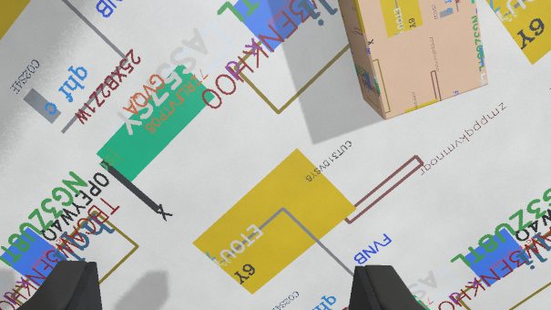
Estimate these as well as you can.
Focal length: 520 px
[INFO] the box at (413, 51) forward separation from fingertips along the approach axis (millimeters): 92
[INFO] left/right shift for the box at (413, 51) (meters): 0.073 to the right
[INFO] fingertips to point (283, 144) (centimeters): 13.5
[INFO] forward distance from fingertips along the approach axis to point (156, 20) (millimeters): 134
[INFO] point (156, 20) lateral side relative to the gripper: left
